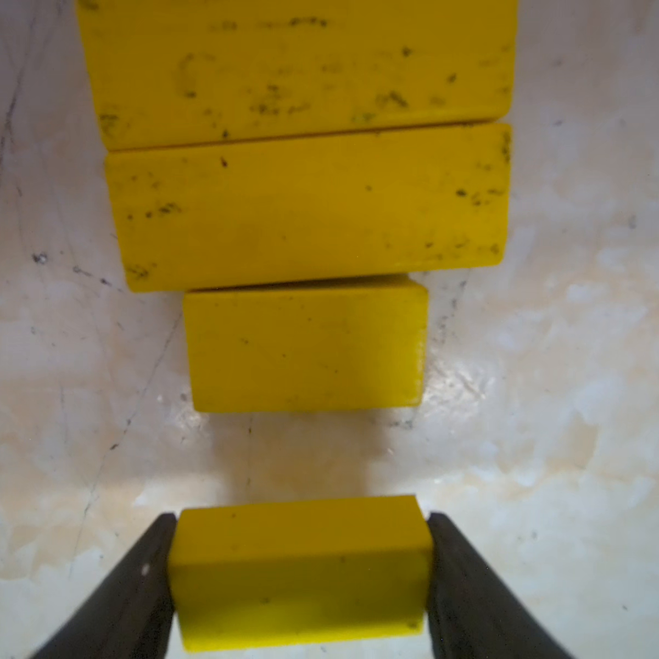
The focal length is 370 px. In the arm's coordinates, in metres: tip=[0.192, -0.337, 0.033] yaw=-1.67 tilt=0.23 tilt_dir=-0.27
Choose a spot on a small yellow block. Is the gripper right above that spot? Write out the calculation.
Small yellow block: at (296, 575)
Where the gripper would land: (299, 536)
Offset right in the image ≈ -0.001 m
Offset up in the image ≈ 0.002 m
Image right, in the arm's axes = (cos(yaw), sin(yaw)) = (cos(-1.67), sin(-1.67)) = (-0.099, -0.995)
Image up, in the arm's axes = (-sin(yaw), cos(yaw)) = (0.995, -0.099)
Move = offset right · image right + offset up · image up = -0.001 · (-0.099, -0.995) + 0.002 · (0.995, -0.099) = (0.002, 0.001) m
Target = tip + move = (0.192, -0.337) + (0.002, 0.001) = (0.194, -0.336) m
Distance to move = √(0.002² + 0.001²) = 0.002 m
Lined up (within 0.02 m)? 0.002 < 0.02, so yes
